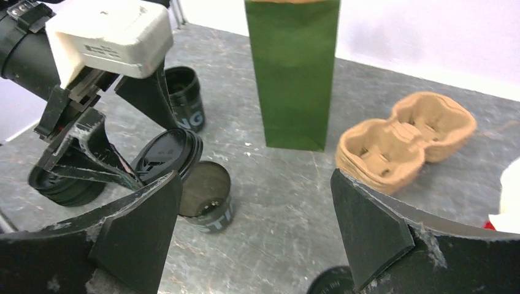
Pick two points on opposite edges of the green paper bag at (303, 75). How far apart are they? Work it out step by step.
Real size ≈ 10.6 cm
Endpoints: (256, 75), (332, 75)
Size in pixels = 332 − 256 = 76 px
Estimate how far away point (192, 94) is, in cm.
47.1
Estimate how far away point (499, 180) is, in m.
0.416
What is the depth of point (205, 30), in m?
0.845
